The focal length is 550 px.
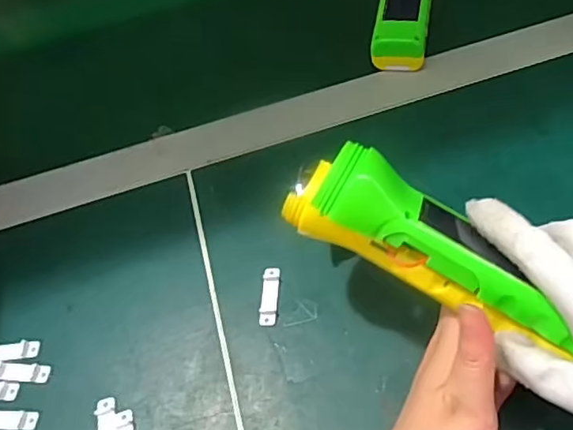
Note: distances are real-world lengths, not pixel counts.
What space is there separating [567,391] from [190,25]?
475 mm

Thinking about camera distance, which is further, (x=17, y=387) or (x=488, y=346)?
(x=17, y=387)

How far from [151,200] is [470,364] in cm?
25.9

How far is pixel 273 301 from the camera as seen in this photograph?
351mm

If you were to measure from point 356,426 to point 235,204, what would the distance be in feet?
0.55

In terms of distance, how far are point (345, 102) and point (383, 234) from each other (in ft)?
0.68

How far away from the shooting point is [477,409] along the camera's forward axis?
0.23 meters

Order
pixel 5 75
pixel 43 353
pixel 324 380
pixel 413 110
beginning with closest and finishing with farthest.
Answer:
pixel 324 380, pixel 43 353, pixel 413 110, pixel 5 75

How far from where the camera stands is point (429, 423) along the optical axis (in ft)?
0.79

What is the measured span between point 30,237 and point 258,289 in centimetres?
17.2

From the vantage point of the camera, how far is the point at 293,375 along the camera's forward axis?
32.7cm

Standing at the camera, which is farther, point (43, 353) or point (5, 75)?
point (5, 75)

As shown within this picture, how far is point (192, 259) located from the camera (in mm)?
378

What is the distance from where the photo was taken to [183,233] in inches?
15.31

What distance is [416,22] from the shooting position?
41.6 cm

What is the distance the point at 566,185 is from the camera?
13.70 inches

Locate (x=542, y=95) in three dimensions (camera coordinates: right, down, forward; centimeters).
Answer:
(19.4, -9.0, 39.4)

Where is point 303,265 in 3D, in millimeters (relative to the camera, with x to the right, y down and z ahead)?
(12, 32, 360)

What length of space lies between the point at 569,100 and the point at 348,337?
0.24 m

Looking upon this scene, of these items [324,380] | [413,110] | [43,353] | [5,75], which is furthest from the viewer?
[5,75]

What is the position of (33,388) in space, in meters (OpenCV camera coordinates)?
(-0.146, 0.101, 0.351)

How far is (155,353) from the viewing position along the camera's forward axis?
35.1 cm

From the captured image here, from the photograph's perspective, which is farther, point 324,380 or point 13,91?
point 13,91
